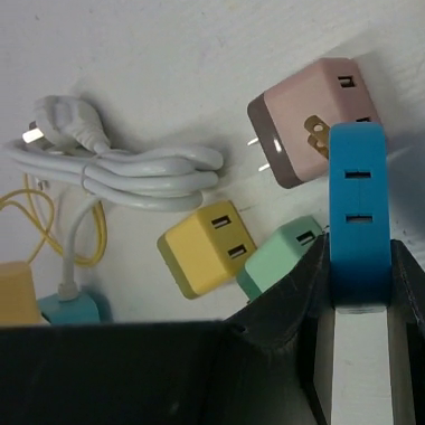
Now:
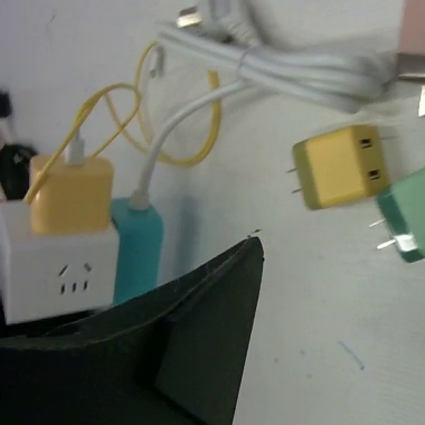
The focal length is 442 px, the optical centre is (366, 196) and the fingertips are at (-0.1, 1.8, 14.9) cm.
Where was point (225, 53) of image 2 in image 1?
[69, 168]
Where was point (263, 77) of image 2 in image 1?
[105, 191]
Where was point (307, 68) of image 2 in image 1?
[138, 179]
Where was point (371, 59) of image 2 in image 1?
[193, 157]
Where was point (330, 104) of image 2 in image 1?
[165, 209]
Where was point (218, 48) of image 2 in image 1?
[62, 164]
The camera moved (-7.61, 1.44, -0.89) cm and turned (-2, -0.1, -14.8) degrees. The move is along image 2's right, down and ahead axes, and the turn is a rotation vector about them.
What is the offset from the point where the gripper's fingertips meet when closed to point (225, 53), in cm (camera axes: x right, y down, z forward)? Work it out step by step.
Match in image 1: (69, 168)
Lens distortion: small
Corrected for the turn = (69, 168) rotated by (2, 0.1, 14.8) degrees = (87, 77)
Shift in x = 87 - 225 = -138 px
Pixels from centre = 87 - 366 = -279 px
Depth = (focal length · move right - pixels from centre · move ahead) / shift = (442 · (-7.61) - (-279) · (-0.89)) / (-138) = (-3363.62 - 248.31) / (-138) = -3611.93 / (-138) = 26.2 cm
Right of the camera = (x - centre x) · depth / focal length = (225 - 366) · 26.2 / 442 = -8.4 cm
Down from the camera = (y - centre y) · depth / focal length = (53 - 196) · 26.2 / 442 = -8.5 cm
Offset = (right, down, depth) - fingertips = (-8.4, -8.5, 26.2) - (-0.1, 1.8, 14.9) = (-8.3, -10.3, 11.3) cm
Would the fingertips close on that exact spot? no
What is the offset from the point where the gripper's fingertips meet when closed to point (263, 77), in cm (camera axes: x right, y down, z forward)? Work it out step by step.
Match in image 1: (105, 191)
Lens distortion: small
Corrected for the turn = (105, 191) rotated by (2, 0.1, 14.8) degrees = (117, 109)
Shift in x = 117 - 263 = -146 px
Pixels from centre = 117 - 366 = -249 px
Depth = (focal length · move right - pixels from centre · move ahead) / shift = (442 · (-7.61) - (-249) · (-0.89)) / (-146) = (-3363.62 - 221.61) / (-146) = -3585.23 / (-146) = 24.6 cm
Right of the camera = (x - centre x) · depth / focal length = (263 - 366) · 24.6 / 442 = -5.7 cm
Down from the camera = (y - centre y) · depth / focal length = (77 - 196) · 24.6 / 442 = -6.6 cm
Offset = (right, down, depth) - fingertips = (-5.7, -6.6, 24.6) - (-0.1, 1.8, 14.9) = (-5.6, -8.4, 9.7) cm
Would the fingertips close on that exact spot? no
